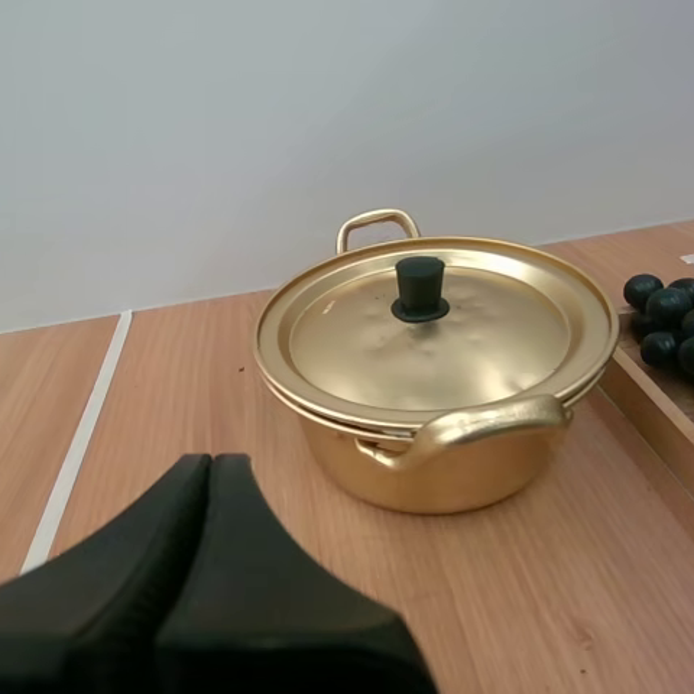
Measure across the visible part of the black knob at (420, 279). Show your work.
Actual span ~ 3.2 cm
Edges: (420, 256), (420, 323)
Span in pixels = 323 - 256 = 67 px
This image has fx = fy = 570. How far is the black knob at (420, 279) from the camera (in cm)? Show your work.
Depth = focal length * actual span / span in pixels = 570 * 3.2 / 67 = 27.2 cm
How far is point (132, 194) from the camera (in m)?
0.448
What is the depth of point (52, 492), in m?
0.323
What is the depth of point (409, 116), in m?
0.422
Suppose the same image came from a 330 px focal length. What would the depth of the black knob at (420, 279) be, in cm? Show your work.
Depth = focal length * actual span / span in pixels = 330 * 3.2 / 67 = 15.8 cm
